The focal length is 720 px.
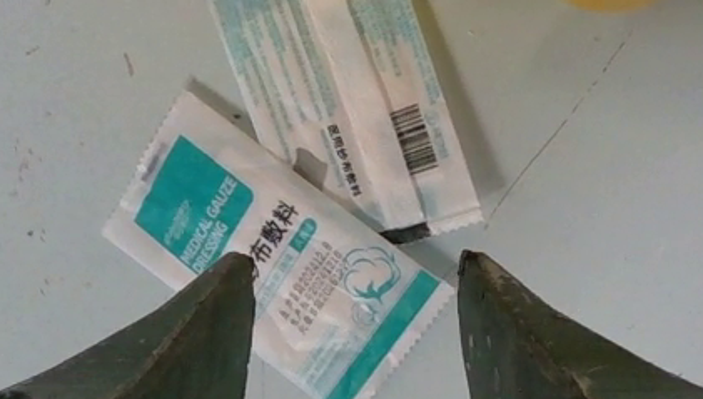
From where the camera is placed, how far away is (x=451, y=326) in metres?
0.215

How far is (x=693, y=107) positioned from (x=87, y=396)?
0.552 ft

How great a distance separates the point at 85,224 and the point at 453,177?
0.419 feet

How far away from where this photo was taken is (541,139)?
19.9cm

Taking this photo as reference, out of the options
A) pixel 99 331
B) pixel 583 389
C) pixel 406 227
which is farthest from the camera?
pixel 99 331

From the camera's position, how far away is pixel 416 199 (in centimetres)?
20.8

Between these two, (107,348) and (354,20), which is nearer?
(107,348)

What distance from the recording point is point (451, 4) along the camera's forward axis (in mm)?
200

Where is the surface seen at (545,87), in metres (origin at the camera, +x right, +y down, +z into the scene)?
(0.053, -0.031, 0.197)

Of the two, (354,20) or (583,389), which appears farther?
(354,20)

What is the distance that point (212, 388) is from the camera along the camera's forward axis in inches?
4.23

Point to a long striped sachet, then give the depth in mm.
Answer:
(341, 57), 209 mm

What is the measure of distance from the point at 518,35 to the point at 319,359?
0.115 metres

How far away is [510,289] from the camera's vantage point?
4.64 inches

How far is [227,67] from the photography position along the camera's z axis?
0.221 metres

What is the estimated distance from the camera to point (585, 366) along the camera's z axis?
0.282 feet

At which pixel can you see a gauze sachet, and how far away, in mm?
(278, 256), 223 mm

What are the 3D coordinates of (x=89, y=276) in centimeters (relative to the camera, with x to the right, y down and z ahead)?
(-9.0, 2.6, 24.9)

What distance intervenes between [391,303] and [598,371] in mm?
133
